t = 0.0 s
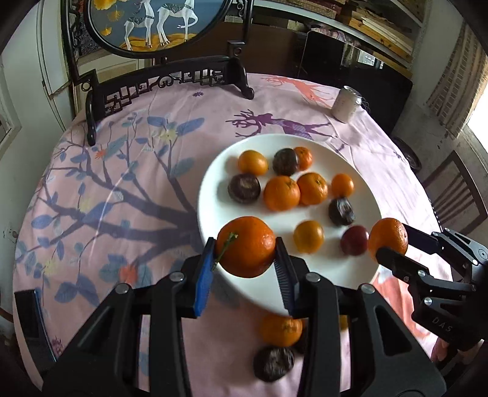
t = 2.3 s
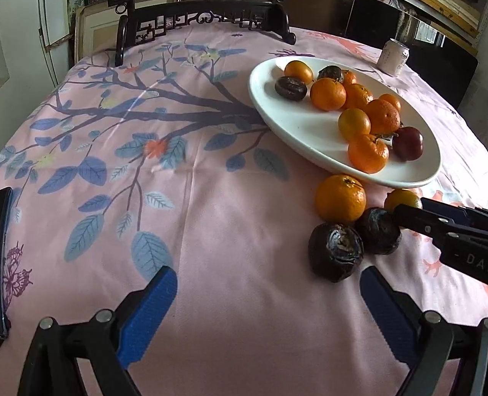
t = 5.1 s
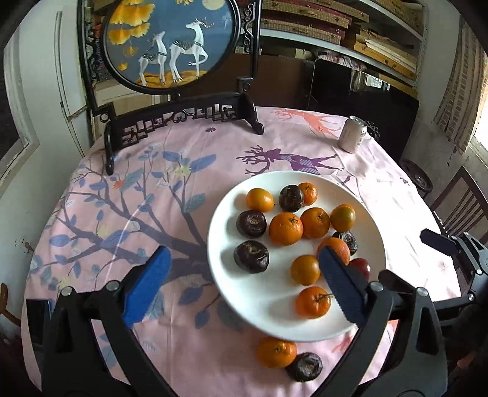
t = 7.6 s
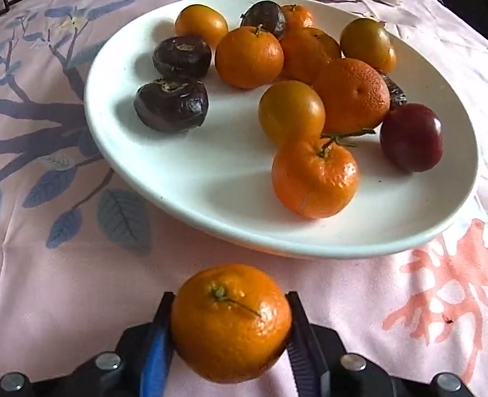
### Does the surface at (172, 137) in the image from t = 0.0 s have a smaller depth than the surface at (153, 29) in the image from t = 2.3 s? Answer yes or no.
yes

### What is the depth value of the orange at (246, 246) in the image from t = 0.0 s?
roughly 0.105 meters

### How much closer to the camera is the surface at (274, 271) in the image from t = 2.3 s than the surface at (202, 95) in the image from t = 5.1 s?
0.242 meters

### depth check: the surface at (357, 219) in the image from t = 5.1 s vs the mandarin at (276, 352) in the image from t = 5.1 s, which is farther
the surface at (357, 219) in the image from t = 5.1 s

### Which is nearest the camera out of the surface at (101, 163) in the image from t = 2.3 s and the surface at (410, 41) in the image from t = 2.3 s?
the surface at (101, 163) in the image from t = 2.3 s

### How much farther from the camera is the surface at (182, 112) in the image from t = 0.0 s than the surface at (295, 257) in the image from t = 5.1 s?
0.108 meters

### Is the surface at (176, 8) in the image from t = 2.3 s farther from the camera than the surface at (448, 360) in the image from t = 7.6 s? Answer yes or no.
yes

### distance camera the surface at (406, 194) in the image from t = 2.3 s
roughly 0.169 meters

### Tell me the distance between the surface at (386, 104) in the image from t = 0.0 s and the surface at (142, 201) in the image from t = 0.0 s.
roughly 1.613 meters

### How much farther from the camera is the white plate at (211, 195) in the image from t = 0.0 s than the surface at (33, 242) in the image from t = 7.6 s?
0.072 meters

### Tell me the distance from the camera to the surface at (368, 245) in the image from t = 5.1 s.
roughly 0.236 meters

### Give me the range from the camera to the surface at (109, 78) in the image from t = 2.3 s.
roughly 0.312 meters

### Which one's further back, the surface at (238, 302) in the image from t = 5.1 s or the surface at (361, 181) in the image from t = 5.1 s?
the surface at (361, 181) in the image from t = 5.1 s

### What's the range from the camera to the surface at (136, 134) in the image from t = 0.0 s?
roughly 0.296 meters

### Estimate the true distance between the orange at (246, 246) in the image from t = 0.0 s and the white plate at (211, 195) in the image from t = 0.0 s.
roughly 0.120 meters

